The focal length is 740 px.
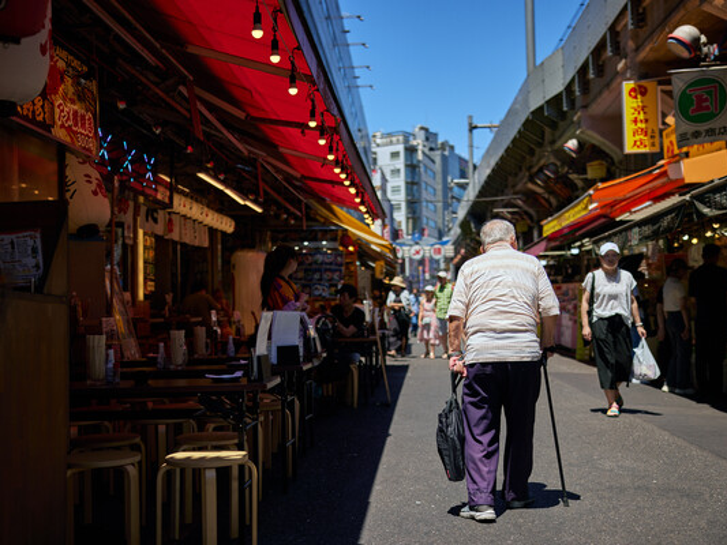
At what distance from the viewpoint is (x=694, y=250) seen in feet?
39.0

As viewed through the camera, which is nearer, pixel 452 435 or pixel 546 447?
pixel 452 435

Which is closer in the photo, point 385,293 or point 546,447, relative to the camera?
point 546,447

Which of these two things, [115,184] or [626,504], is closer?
[626,504]

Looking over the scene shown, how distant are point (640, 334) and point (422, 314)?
10.4 meters

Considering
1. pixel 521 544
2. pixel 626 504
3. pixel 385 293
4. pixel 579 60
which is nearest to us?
pixel 521 544

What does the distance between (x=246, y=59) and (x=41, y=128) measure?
1.85m

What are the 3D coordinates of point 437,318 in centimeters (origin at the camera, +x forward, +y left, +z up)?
(1796, -178, -110)

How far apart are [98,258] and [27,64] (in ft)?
14.3

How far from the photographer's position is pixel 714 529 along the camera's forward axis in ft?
14.5

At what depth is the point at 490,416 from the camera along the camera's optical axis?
16.0ft

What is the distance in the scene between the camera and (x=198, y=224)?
1384cm

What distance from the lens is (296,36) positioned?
17.8 feet

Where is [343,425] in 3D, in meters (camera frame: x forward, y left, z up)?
(8.63, 0.24, -1.78)

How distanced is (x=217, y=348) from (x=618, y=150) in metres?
13.8

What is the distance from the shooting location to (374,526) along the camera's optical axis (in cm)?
460

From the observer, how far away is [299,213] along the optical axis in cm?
1569

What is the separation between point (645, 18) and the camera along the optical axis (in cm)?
1466

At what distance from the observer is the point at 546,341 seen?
509cm

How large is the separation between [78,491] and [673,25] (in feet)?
40.4

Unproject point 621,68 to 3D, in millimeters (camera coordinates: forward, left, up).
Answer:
(16047, -5564, 4402)

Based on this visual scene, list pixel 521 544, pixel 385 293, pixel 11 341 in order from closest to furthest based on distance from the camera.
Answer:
pixel 11 341
pixel 521 544
pixel 385 293

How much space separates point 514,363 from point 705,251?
22.0 ft
